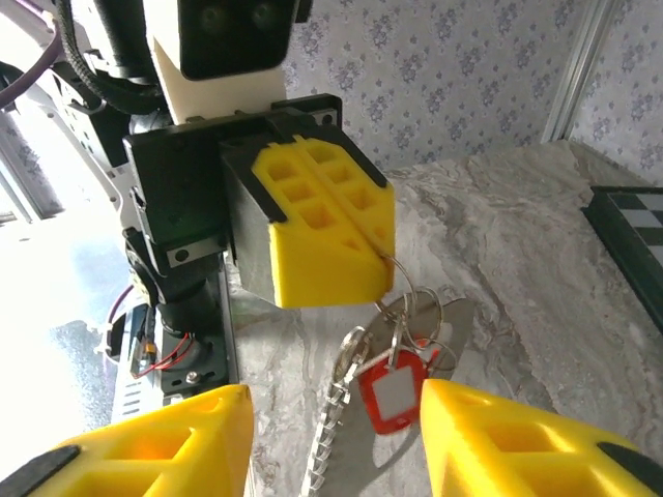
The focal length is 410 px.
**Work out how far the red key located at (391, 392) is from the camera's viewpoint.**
132 mm or so.

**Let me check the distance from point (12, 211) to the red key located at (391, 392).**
roughly 750 mm

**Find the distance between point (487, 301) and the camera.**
It's about 506 mm away.

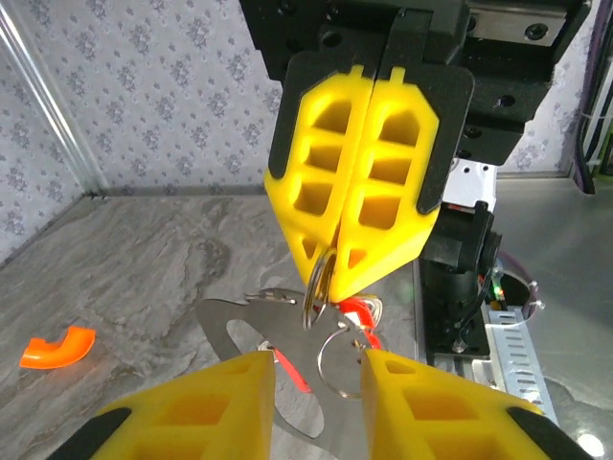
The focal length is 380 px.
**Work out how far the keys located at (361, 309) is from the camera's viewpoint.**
121 mm or so.

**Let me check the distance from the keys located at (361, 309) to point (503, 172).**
roughly 699 mm

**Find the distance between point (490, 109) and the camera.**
It's about 133 mm away.

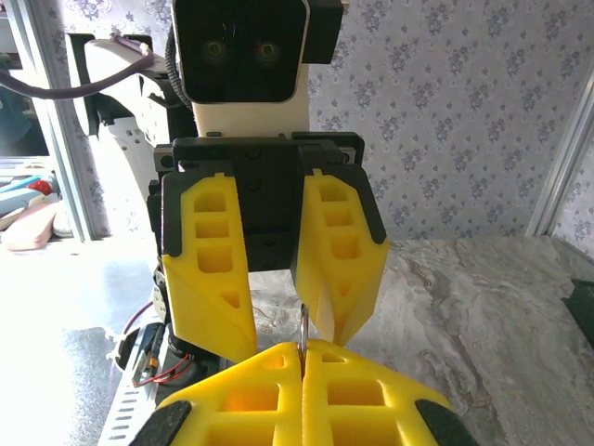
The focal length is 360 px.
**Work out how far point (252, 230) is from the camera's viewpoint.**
171 mm or so.

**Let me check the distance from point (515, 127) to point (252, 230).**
roughly 780 mm

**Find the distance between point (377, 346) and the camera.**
It's about 511 mm away.

